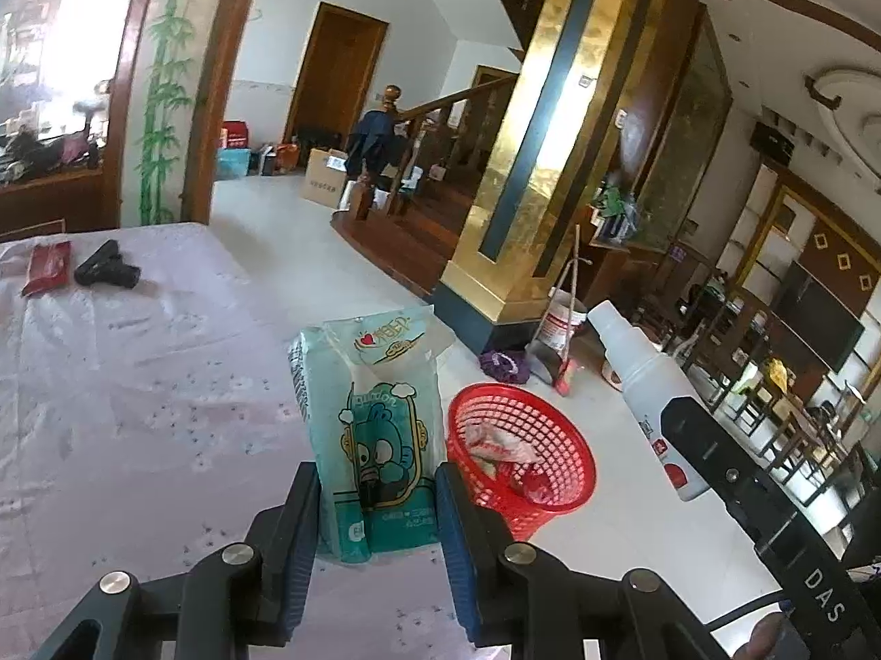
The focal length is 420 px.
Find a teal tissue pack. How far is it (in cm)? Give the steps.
Pixel: (365, 381)
Edges: (365, 317), (406, 548)
Size in pixels = sqrt((406 - 365)^2 + (548 - 317)^2) = 235 px
Physical size ≈ 6.4 cm
Distance = focal length * physical size / size in pixels = 420 * 6.4 / 235 = 11.4 cm
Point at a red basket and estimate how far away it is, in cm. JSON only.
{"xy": [565, 455], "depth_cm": 51.8}
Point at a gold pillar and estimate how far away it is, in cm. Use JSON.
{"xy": [587, 53], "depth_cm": 129.5}
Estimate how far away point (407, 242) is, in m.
2.78
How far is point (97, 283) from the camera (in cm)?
53.0
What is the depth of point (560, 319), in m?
2.21
